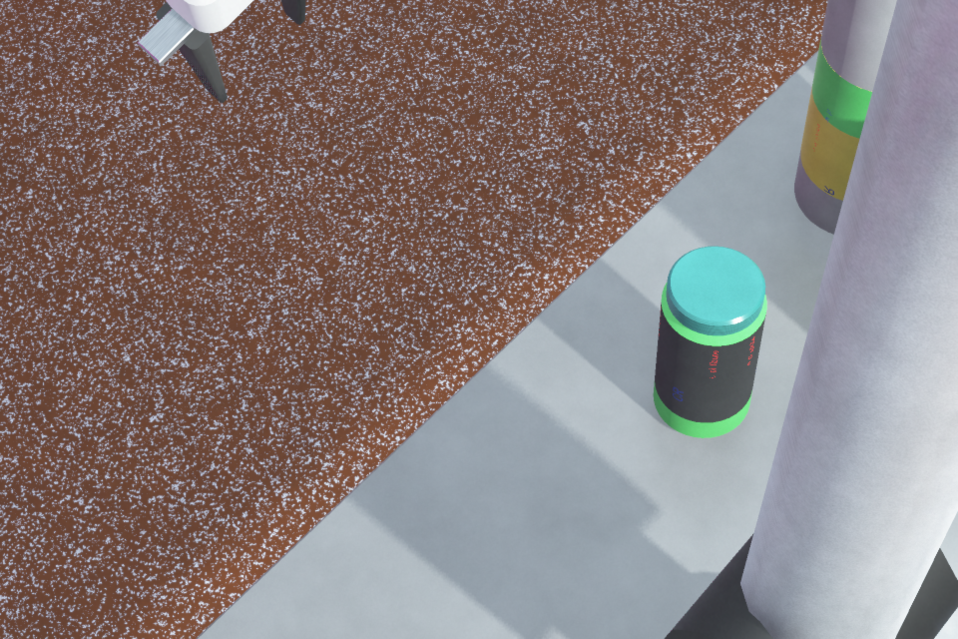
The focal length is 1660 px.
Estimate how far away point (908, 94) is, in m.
0.49
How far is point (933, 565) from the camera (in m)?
0.84
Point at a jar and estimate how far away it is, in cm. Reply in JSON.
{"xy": [709, 340], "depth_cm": 101.3}
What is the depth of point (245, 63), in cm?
260.2
